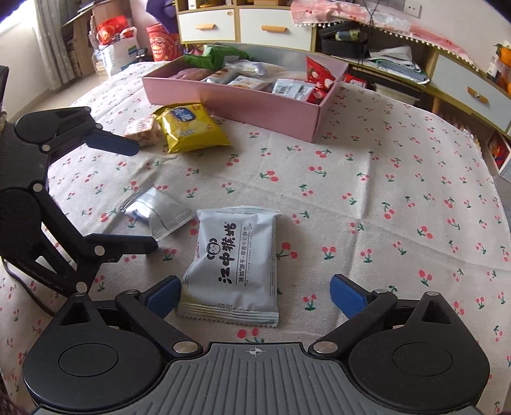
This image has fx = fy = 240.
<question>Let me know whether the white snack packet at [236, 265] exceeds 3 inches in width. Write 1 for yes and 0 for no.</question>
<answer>0</answer>
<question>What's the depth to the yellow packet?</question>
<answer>about 8.5 inches</answer>
